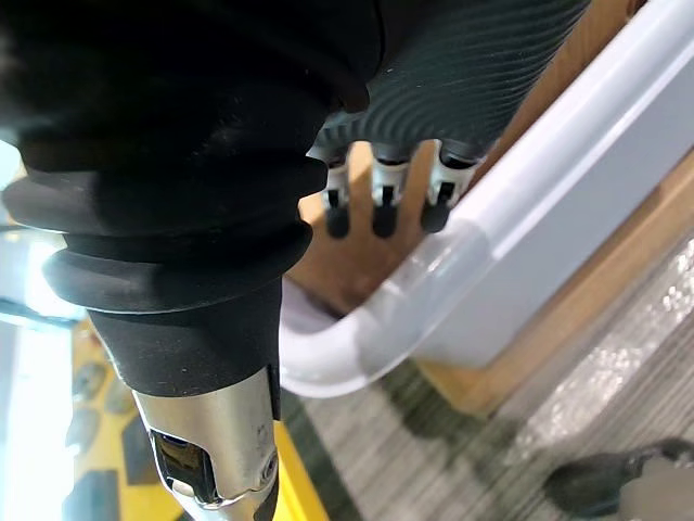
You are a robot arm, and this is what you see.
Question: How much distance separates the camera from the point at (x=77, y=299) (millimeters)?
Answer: 66 mm

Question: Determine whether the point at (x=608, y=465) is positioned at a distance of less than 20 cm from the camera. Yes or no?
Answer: no

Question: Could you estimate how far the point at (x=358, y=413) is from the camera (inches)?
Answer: 24.6 in

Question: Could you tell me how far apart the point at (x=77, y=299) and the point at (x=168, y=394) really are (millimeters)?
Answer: 30 mm

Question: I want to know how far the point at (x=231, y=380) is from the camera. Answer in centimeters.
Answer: 8.4 cm

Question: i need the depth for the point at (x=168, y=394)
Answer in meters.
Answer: 0.080 m

